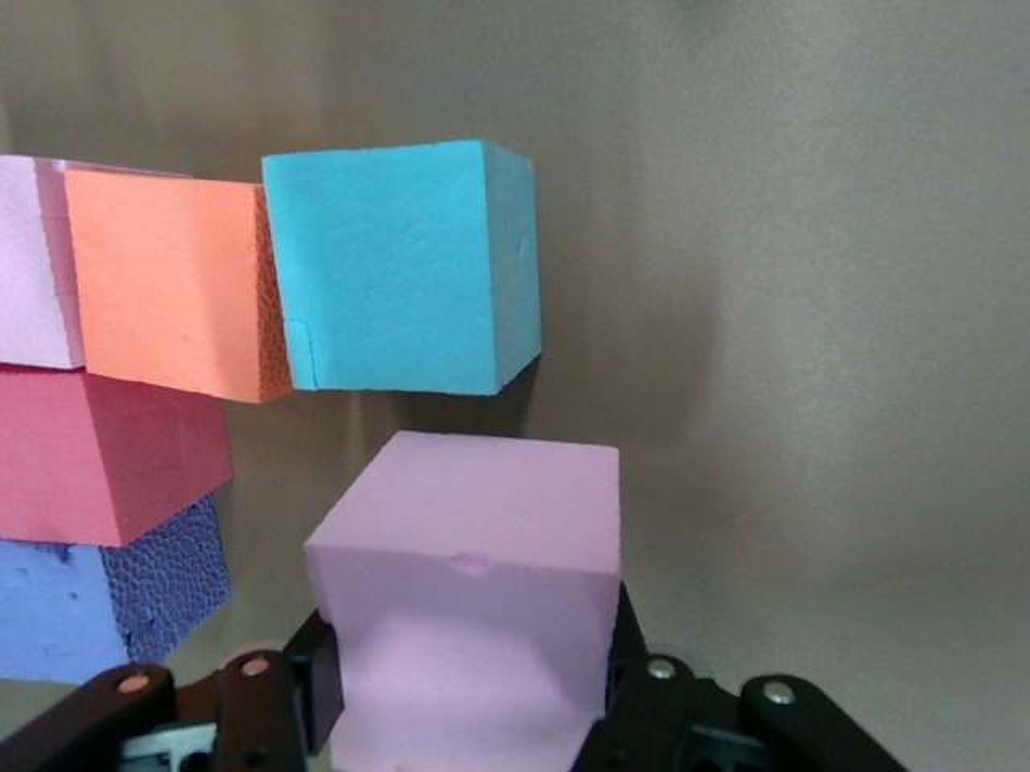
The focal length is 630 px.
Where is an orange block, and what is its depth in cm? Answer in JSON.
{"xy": [169, 282], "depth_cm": 17.2}
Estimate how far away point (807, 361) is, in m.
0.19
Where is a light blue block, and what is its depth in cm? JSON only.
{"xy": [403, 266], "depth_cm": 15.3}
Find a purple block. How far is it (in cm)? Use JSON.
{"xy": [98, 603], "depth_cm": 21.1}
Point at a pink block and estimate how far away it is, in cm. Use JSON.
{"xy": [32, 259], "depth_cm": 17.5}
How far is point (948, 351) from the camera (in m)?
0.18
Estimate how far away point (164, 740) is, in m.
0.10
